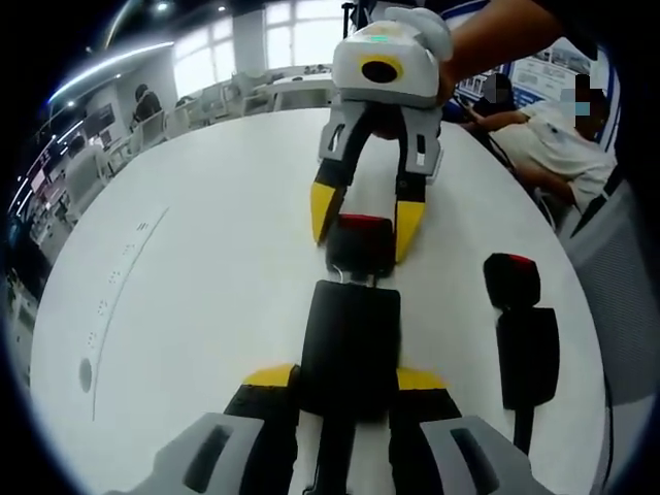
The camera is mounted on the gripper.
What's the distance to pixel (432, 305) from the camera position, in mm?
150

What's the distance to pixel (443, 154) from the camera position, in mm?
315

What's the distance to pixel (378, 227) from the camera position, in mm?
161

What's the distance to pixel (458, 206) from the camera position, in mm?
222

What's the distance to pixel (413, 305) from the camera position, in mm?
151

What's the distance to pixel (348, 326) from the camera position, in mm?
109

